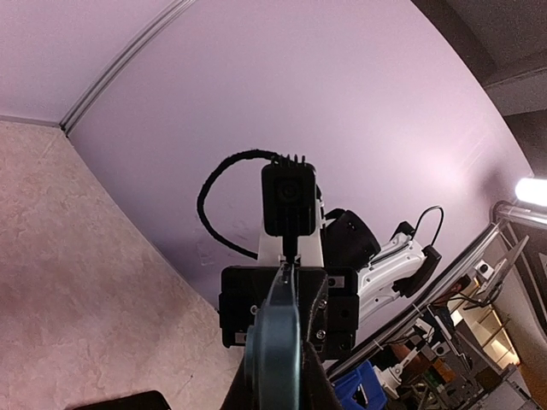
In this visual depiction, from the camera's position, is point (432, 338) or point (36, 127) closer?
point (36, 127)

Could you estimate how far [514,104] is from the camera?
2068 mm

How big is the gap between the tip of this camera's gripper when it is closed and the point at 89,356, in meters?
0.34

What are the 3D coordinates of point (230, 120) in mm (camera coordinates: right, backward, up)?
(-104, -692, 203)

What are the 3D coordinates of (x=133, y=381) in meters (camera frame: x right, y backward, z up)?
(-0.188, -0.327, -0.235)

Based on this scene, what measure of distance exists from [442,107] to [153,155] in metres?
0.75

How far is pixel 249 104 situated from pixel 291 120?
0.10 m

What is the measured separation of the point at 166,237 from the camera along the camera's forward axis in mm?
728

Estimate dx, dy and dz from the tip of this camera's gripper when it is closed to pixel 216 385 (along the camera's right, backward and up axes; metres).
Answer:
(-0.102, -0.364, -0.264)

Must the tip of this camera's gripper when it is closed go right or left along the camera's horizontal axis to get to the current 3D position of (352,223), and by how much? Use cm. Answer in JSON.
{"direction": "right", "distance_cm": 7.9}

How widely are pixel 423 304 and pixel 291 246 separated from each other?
0.70 meters

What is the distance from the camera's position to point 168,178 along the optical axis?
27.98 inches

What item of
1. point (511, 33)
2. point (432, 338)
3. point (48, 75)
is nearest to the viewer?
point (48, 75)

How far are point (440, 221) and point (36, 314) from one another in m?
0.86

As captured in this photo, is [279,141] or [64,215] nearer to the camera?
[64,215]

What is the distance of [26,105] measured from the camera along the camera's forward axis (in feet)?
1.61

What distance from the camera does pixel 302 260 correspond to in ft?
0.73

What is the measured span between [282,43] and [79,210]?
0.59 metres

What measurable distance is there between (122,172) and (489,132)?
3.298 ft

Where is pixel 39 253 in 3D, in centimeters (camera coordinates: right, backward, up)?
(-33.7, -33.9, -6.8)

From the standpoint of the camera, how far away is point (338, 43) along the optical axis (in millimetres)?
665

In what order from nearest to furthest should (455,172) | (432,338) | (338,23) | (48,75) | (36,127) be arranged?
(48,75) < (36,127) < (338,23) < (455,172) < (432,338)

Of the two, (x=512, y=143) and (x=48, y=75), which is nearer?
(x=48, y=75)

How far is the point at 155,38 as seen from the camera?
2.181 ft

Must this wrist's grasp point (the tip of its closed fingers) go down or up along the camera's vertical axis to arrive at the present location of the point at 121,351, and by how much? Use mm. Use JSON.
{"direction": "down", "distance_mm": 153}

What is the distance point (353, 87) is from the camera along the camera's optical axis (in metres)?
0.68

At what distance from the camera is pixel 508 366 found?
102.96 inches
